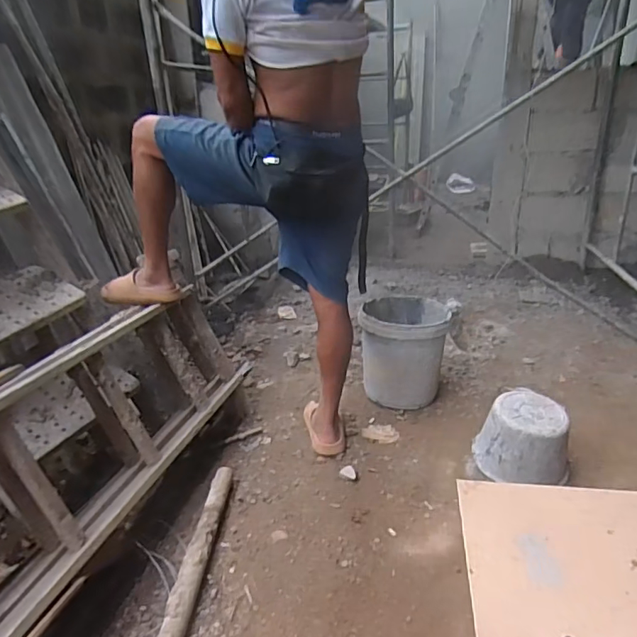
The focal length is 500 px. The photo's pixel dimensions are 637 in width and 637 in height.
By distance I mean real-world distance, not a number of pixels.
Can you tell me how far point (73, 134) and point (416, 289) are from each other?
170.9 cm

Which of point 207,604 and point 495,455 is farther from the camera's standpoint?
point 495,455

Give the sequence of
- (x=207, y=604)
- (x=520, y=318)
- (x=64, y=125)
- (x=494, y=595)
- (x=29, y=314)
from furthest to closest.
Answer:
(x=520, y=318)
(x=64, y=125)
(x=29, y=314)
(x=207, y=604)
(x=494, y=595)

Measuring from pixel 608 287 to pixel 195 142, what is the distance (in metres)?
2.230

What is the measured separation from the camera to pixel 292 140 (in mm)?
1148

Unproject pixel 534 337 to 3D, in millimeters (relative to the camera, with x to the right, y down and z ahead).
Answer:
(920, 80, 2123)

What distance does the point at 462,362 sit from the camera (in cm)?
199.3

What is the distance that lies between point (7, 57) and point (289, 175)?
158.2cm

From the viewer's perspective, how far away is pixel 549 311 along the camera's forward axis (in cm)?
233.7

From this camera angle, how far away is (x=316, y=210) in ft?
4.039

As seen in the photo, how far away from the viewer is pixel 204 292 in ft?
8.814

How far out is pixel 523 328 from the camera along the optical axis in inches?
85.63

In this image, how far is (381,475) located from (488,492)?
0.446 m

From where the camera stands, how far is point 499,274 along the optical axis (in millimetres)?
2786

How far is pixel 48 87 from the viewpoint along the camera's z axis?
191.3 centimetres

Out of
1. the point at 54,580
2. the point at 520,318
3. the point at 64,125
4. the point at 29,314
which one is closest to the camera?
the point at 54,580

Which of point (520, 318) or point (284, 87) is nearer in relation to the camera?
point (284, 87)

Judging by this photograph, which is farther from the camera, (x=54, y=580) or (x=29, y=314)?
(x=29, y=314)

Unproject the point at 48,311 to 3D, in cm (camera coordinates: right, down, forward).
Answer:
(-68.0, -1.7, 125.5)

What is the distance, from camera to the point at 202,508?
127.3 centimetres

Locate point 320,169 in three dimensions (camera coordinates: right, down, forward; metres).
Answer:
(0.006, -0.365, 1.219)

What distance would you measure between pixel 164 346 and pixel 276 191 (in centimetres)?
57.8

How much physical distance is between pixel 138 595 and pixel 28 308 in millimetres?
734
